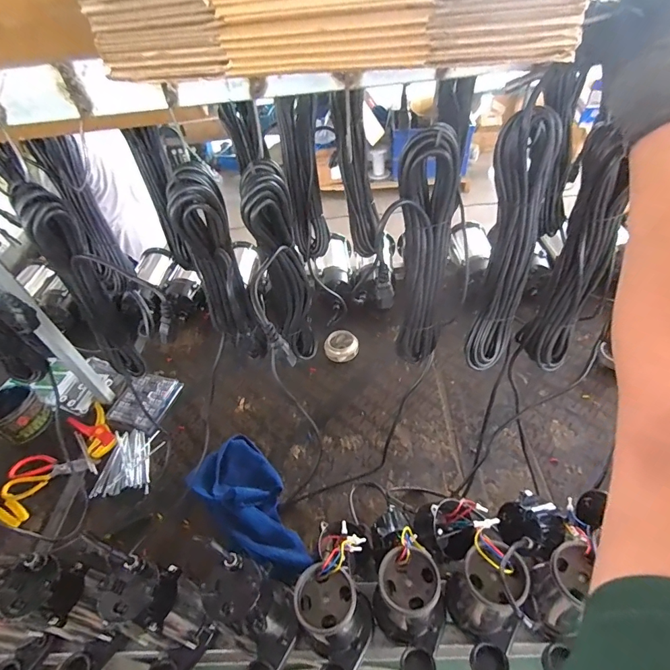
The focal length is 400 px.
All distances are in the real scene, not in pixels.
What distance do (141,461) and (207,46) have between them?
913mm

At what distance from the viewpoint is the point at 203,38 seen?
1.081 ft

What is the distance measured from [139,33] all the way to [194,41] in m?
0.047

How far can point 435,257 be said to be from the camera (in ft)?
1.742

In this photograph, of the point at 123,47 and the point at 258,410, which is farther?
the point at 258,410

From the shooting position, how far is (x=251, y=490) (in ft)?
2.809

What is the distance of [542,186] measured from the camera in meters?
0.467

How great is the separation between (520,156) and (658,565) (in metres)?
0.398

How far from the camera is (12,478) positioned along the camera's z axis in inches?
38.07

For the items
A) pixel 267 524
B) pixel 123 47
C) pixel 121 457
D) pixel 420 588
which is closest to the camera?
pixel 123 47

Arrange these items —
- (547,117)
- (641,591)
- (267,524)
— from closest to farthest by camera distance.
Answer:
(641,591) < (547,117) < (267,524)

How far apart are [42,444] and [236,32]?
3.782 feet

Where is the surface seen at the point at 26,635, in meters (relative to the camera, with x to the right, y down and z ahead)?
(-0.549, 0.538, 0.708)

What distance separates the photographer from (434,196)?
1.583ft

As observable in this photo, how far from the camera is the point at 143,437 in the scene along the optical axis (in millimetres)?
1014

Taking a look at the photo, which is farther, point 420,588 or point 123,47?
point 420,588

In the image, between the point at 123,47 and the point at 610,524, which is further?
the point at 123,47

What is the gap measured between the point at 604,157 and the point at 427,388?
27.84 inches

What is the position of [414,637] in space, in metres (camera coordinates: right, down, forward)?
(0.132, 0.498, 0.641)

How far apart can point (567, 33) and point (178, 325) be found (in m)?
1.190

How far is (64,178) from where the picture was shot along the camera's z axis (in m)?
0.835

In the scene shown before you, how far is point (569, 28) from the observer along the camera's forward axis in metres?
0.279

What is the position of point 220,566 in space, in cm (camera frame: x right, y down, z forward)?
(-16.3, 33.2, 56.7)
